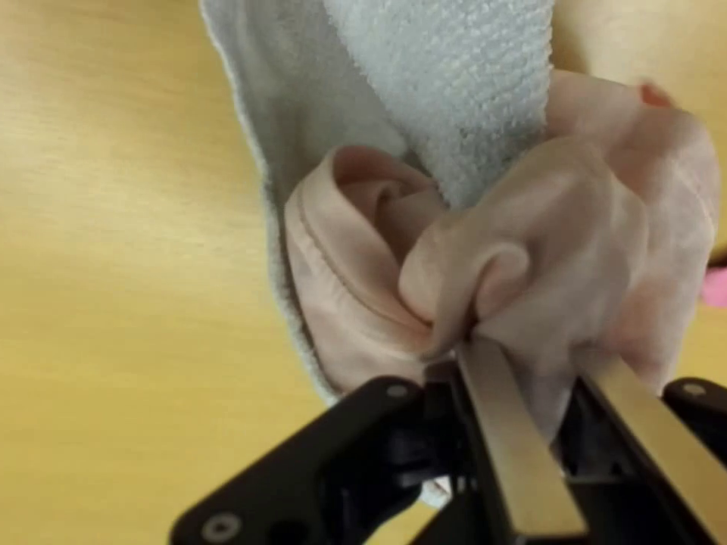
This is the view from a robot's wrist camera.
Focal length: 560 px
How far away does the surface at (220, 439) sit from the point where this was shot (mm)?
499 mm

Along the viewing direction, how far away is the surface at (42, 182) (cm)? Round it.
34 cm

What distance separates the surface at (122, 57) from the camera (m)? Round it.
0.29 m

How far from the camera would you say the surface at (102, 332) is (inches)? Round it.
16 in

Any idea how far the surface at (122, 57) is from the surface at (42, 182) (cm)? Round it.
10 cm

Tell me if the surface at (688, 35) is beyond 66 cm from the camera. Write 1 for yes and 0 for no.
0

